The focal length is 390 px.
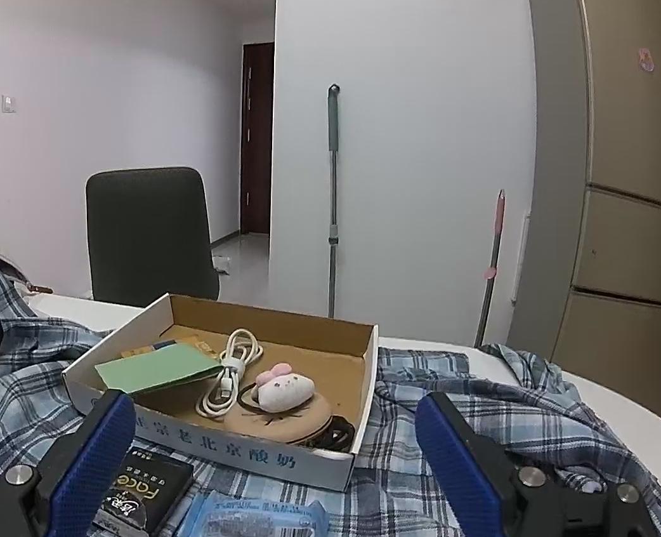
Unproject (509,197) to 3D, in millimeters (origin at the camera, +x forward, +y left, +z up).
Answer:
(1277, -646, 253)

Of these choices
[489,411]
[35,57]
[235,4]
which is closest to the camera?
[489,411]

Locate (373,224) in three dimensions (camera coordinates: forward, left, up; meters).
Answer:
(1.396, -0.156, 0.158)

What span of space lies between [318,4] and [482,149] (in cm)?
78.5

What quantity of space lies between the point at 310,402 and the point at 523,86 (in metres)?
1.351

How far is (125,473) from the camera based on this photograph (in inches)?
7.67

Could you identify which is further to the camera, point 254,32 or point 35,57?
point 254,32

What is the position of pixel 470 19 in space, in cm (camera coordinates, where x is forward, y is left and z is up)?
(112.5, -53.2, 87.9)

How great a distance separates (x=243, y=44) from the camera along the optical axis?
373.6cm

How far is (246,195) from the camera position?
4.175 m

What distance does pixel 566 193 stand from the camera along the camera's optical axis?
917 mm

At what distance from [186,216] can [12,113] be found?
1.261m

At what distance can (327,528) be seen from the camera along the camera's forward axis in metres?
0.200

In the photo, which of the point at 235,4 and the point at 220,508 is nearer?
the point at 220,508

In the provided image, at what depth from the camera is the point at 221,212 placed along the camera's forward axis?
12.533ft

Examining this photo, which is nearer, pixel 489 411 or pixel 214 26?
pixel 489 411

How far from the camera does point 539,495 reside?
67mm

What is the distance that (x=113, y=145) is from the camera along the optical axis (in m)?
2.129

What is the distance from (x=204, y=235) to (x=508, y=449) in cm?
106.8

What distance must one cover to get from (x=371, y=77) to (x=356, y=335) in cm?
114.2

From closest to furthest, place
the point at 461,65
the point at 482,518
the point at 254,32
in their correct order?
1. the point at 482,518
2. the point at 461,65
3. the point at 254,32

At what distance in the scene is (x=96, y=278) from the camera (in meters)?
1.066

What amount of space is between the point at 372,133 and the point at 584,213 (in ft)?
2.529
